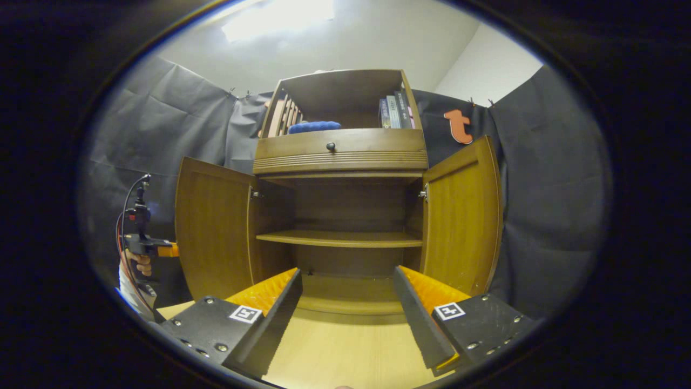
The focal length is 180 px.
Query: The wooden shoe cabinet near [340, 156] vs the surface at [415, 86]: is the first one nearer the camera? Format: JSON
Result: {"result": true}
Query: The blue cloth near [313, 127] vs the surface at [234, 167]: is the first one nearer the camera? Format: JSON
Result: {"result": true}
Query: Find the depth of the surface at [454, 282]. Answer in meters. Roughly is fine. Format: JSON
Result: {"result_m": 0.25}
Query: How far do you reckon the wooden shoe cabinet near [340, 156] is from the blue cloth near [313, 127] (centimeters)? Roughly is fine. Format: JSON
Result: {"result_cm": 17}
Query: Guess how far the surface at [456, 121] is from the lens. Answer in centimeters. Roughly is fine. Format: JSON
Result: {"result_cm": 87}
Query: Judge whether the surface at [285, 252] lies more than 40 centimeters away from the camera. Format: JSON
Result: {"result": true}
